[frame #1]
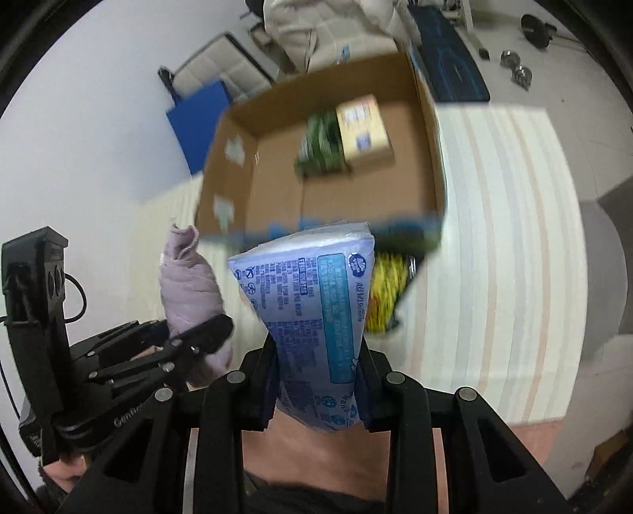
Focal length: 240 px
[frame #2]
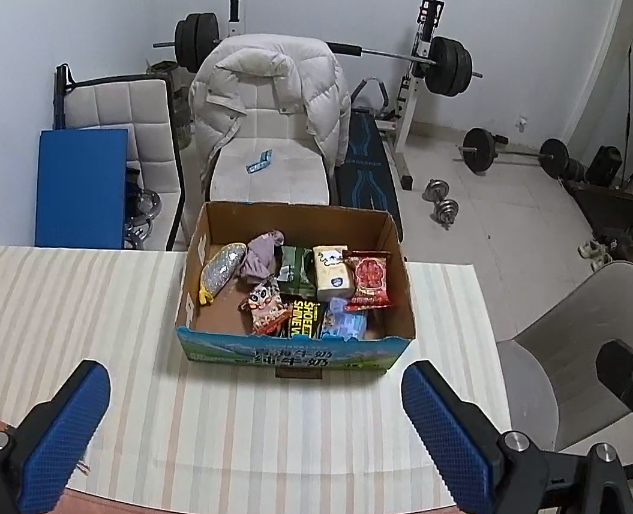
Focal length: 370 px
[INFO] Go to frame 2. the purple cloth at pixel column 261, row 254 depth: 60.3 centimetres
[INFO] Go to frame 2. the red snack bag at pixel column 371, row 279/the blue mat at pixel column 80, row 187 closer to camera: the red snack bag
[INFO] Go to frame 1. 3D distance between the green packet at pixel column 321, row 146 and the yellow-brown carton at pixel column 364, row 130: 6.7 centimetres
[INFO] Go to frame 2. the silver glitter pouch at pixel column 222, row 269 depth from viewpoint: 57.4 centimetres
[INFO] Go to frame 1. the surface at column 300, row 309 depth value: 8.7 centimetres
